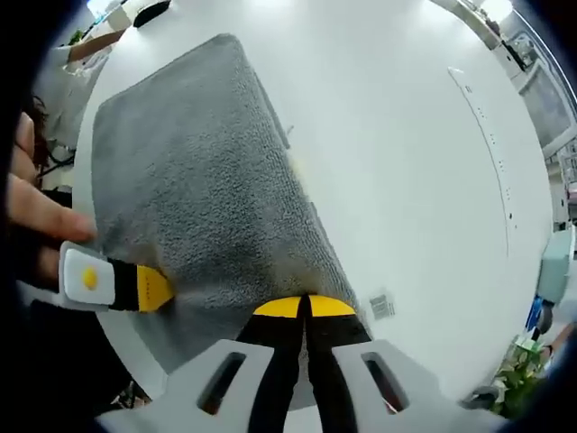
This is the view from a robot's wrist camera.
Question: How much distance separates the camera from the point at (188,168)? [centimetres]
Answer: It's about 10.7 centimeters away.

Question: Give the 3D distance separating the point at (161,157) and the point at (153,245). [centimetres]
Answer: I'd say 6.4 centimeters.

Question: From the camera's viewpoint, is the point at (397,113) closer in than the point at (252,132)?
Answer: no

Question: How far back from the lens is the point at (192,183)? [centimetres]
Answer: About 10.7 centimeters from the camera.

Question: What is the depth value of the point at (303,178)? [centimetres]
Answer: Estimated at 12.7 centimeters.

